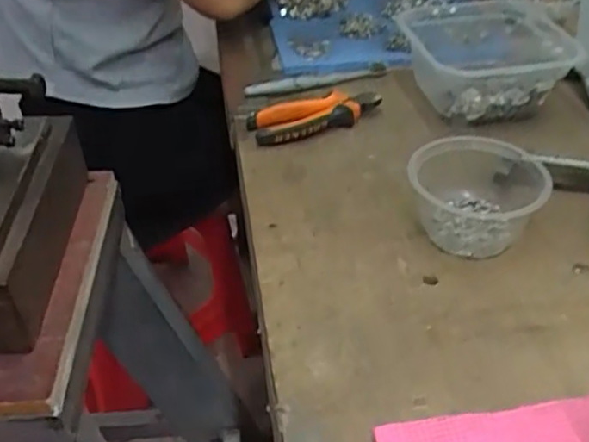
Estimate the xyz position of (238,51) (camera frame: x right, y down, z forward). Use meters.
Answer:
(-0.071, -0.216, 0.844)

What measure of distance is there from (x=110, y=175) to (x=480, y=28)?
0.499 m

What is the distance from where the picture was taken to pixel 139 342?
2.705ft

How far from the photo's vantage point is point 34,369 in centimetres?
52.1

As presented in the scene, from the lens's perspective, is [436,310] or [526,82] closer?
[436,310]

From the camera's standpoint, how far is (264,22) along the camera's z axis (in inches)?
35.53

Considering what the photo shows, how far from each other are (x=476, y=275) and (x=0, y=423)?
38.8 centimetres

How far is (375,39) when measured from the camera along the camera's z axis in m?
0.844

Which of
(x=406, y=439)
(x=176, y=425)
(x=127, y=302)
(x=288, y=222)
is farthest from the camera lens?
(x=176, y=425)

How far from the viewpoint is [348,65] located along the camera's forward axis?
802 mm

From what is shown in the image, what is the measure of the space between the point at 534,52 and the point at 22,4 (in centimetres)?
65.5

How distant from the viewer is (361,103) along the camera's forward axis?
2.328 ft

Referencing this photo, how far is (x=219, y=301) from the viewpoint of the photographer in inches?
48.22

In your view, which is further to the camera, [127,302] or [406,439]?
[127,302]

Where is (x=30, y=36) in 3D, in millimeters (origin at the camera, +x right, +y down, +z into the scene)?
(-337, -236, 856)

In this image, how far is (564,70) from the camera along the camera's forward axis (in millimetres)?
679

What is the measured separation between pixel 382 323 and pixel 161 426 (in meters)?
0.693

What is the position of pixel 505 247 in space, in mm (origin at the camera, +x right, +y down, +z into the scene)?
(179, 23, 556)

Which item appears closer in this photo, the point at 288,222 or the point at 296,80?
the point at 288,222

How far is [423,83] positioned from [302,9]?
25.9 cm

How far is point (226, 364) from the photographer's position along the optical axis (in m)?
1.316

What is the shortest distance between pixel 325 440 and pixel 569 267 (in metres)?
0.260

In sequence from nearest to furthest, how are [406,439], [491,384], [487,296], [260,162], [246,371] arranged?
[406,439], [491,384], [487,296], [260,162], [246,371]
